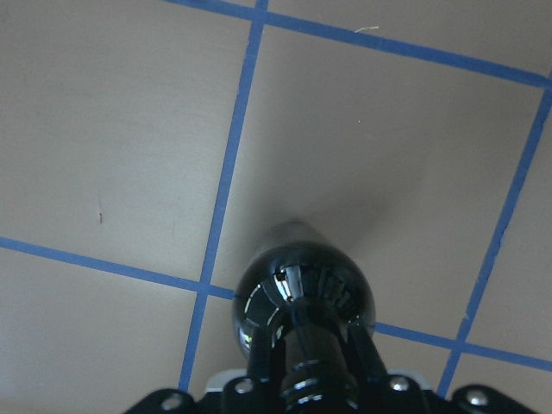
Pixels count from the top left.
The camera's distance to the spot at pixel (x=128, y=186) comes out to 35.1 centimetres.
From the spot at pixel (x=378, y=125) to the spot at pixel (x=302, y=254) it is 17.2 centimetres.
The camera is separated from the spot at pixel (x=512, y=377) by 37.1 centimetres.
